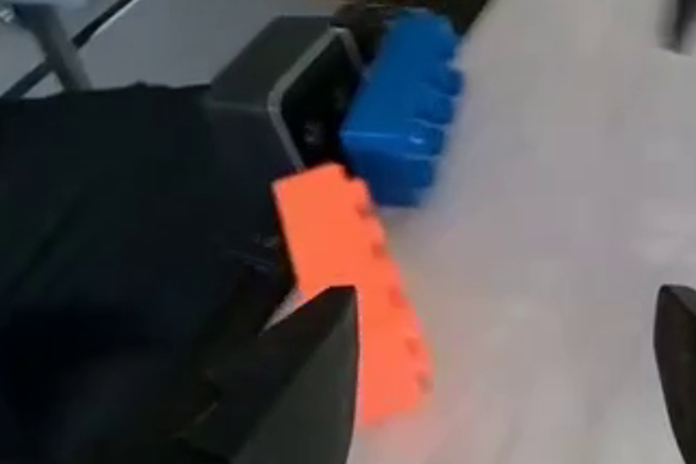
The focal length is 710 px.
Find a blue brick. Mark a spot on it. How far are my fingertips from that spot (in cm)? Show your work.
Where the fingertips would meet: at (496, 322), depth ≈ 10.9 cm
Blue brick: at (402, 113), depth ≈ 22.0 cm
Forward = object depth − fingertip depth = 22.0 − 10.9 = 11.1 cm
Right of the fingertips ≈ -1.9 cm
Down from the fingertips ≈ -4.6 cm
Straight-line distance = √(forward² + right² + down²) = √(11.1² + (-1.9)² + (-4.6)²) = 12.2 cm
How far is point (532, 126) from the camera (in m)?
0.255
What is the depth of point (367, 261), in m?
0.184
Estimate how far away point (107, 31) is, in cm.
211.6
